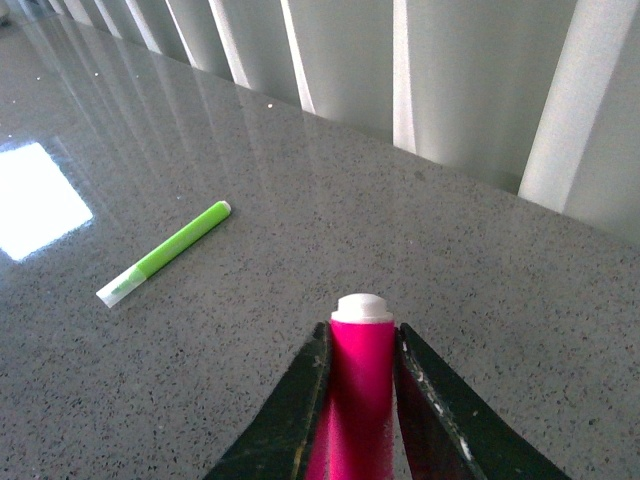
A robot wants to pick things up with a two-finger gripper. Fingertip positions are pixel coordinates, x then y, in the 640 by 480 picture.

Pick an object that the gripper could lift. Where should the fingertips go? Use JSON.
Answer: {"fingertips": [[153, 241], [185, 275]]}

